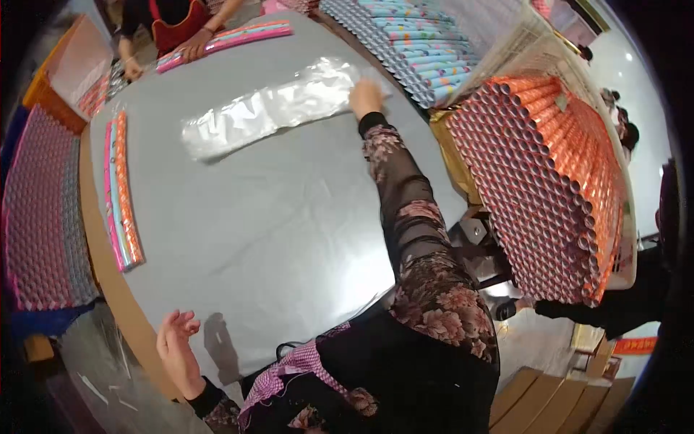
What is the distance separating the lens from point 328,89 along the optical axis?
488 millimetres

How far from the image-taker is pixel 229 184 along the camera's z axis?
1.385 ft

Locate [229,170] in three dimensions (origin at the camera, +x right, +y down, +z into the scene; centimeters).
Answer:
(-22.8, -9.4, 42.4)

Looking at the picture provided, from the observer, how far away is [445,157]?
512 mm

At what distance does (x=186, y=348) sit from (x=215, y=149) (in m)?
0.402

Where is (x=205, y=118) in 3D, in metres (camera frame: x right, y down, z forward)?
(-0.316, -0.232, 0.432)

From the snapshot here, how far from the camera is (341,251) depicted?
1.496 feet

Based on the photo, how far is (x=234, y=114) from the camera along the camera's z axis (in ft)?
1.447

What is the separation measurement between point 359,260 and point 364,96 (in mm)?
351

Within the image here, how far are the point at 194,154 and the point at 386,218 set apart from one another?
1.332ft

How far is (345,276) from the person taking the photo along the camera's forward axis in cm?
45.1

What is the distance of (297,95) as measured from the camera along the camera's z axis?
1.588 ft

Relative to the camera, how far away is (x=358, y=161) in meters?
0.492

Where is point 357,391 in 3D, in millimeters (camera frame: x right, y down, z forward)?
(16, 140, 137)

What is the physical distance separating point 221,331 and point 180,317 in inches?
4.48

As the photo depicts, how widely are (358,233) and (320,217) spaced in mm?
86

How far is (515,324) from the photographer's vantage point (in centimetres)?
92.7
